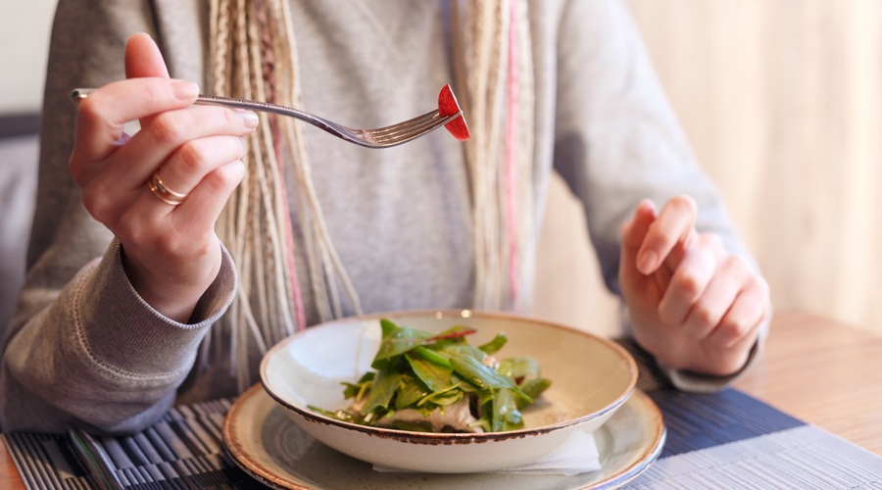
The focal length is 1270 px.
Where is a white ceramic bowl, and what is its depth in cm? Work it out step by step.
Location: (546, 422)
Endpoints: (264, 387), (631, 390)
Size in pixels = √((631 - 264)² + (390 - 387)²) = 367 px
Actual size ≈ 20.5 cm
Depth = focal length × actual size / size in pixels = 1270 × 20.5 / 367 = 70.9 cm
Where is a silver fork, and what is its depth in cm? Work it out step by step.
Location: (329, 126)
Endpoints: (73, 91), (456, 118)
Size in pixels = √((456 - 73)² + (118 - 91)²) = 384 px
Actual size ≈ 20.1 cm
Depth = focal length × actual size / size in pixels = 1270 × 20.1 / 384 = 66.5 cm
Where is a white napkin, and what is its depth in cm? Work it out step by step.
Location: (552, 462)
Endpoints: (373, 469), (599, 454)
Size in pixels = √((599 - 373)² + (469 - 454)²) = 226 px
Actual size ≈ 11.4 cm
Depth = focal length × actual size / size in pixels = 1270 × 11.4 / 226 = 64.1 cm
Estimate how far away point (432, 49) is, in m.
0.931
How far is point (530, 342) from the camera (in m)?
0.766
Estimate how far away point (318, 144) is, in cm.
88.8
